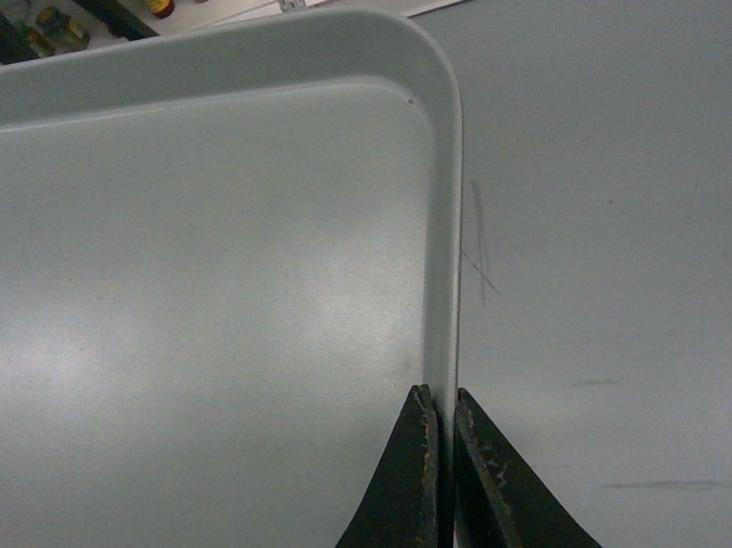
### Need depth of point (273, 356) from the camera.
0.115 m

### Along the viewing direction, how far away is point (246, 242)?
0.128 m

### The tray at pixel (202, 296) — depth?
0.126 m

